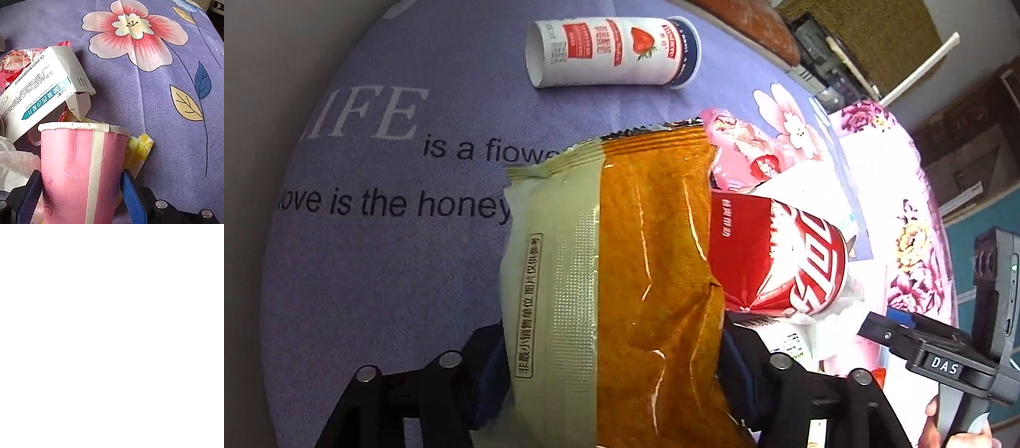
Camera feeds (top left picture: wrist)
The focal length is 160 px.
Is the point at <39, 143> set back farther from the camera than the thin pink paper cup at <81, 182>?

Yes.

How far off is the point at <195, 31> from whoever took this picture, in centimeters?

23.6cm.

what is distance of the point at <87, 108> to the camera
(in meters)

0.142m.

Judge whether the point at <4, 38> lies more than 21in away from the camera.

No.

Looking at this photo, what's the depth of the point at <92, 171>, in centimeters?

9.2cm.

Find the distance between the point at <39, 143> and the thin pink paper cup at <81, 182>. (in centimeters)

8.1cm.

